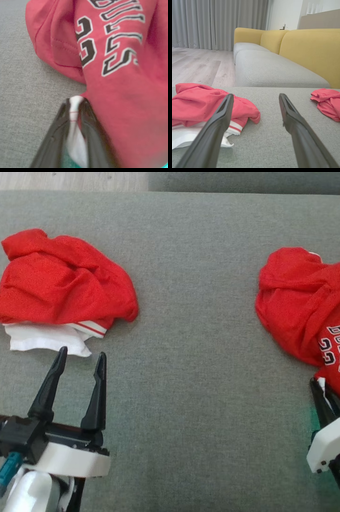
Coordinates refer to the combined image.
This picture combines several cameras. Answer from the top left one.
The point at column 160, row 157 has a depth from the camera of 65 mm.
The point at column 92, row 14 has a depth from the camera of 82 mm.
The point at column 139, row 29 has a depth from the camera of 76 mm.
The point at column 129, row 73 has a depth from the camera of 68 mm.
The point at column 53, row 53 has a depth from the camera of 101 mm.
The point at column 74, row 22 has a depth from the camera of 91 mm.
